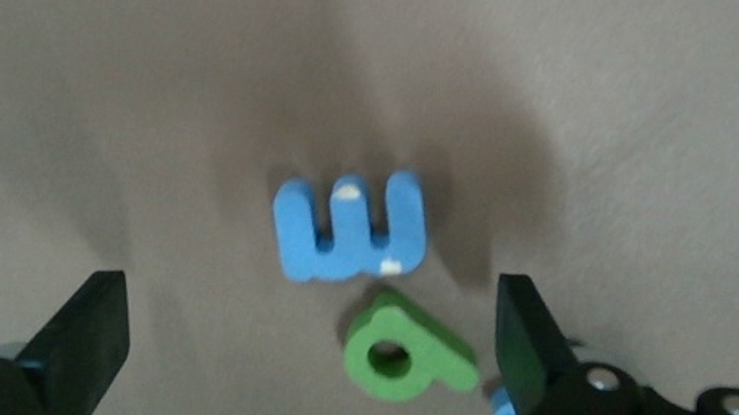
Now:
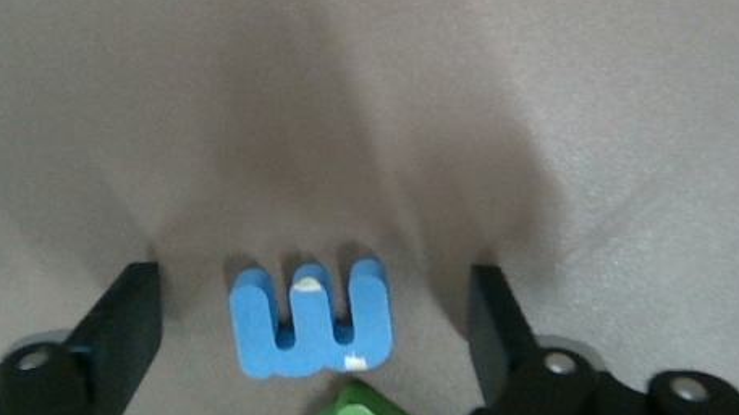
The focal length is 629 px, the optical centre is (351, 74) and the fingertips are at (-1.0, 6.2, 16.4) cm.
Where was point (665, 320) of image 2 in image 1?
[682, 234]
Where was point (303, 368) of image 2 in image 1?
[341, 272]
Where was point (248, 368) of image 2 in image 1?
[289, 272]
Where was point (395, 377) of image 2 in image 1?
[427, 283]
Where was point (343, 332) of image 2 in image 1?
[379, 238]
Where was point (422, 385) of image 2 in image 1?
[452, 292]
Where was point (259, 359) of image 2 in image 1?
[300, 263]
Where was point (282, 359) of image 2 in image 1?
[321, 263]
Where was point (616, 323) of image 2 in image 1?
[634, 237]
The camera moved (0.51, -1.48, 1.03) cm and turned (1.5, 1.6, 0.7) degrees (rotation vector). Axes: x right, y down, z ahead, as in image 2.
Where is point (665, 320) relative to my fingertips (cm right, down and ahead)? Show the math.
Match in image 1: (682, 234)
Lens distortion: small
Without the rotation = (682, 234) rotated by (-1.5, -1.6, -0.7) degrees = (664, 245)
Parallax in y = 245 − 320 = -75 px
Pixels from centre = 245 − 74 = 171 px
Depth = (focal length × move down − pixels from centre × move ahead) / parallax = (629 × (-1.48) − 171 × 1.03) / (-75) = (-930.92 − 176.13) / (-75) = -1107.05 / (-75) = 14.8 cm
Right of the camera ≈ 7.5 cm
Down from the camera ≈ 5.9 cm
Offset = (right, down, depth) − fingertips = (7.5, 5.9, 14.8) − (-1.0, 6.2, 16.4) = (8.5, -0.3, -1.6) cm
If I closed now, would that point be between the fingertips? no
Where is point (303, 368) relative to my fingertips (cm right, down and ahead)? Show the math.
Match in image 1: (341, 272)
Lens distortion: small
Without the rotation = (341, 272) rotated by (-1.5, -1.6, -0.7) degrees = (326, 291)
Parallax in y = 291 − 368 = -77 px
Pixels from centre = 291 − 74 = 217 px
Depth = (focal length × move down − pixels from centre × move ahead) / parallax = (629 × (-1.48) − 217 × 1.03) / (-77) = (-930.92 − 223.51) / (-77) = -1154.43 / (-77) = 15.0 cm
Right of the camera = (x − centre x) × depth / focal length = (303 − 351) × 15.0 / 629 = -1.1 cm
Down from the camera = (y − centre y) × depth / focal length = (368 − 74) × 15.0 / 629 = 7.0 cm
Offset = (right, down, depth) − fingertips = (-1.1, 7.0, 15.0) − (-1.0, 6.2, 16.4) = (-0.1, 0.8, -1.4) cm
If I closed now, would that point be between the fingertips? yes
